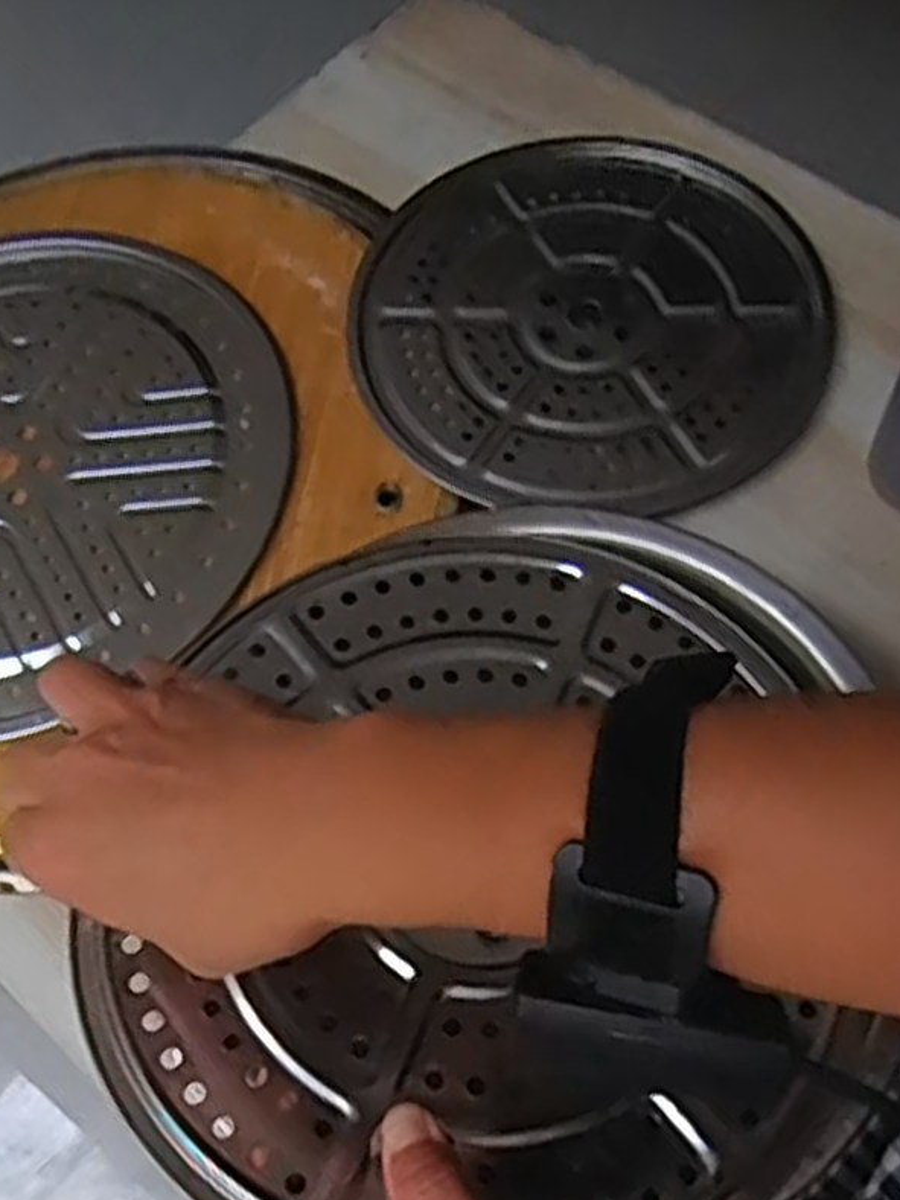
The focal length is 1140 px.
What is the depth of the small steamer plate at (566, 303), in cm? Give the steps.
Endpoints: (350, 325), (835, 325)
Physical span ≈ 25.7 cm
Span in pixels = 835 - 350 = 485 px
Distance from the camera = focal length × physical span / span in pixels = 1140 × 25.7 / 485 = 60.4 cm
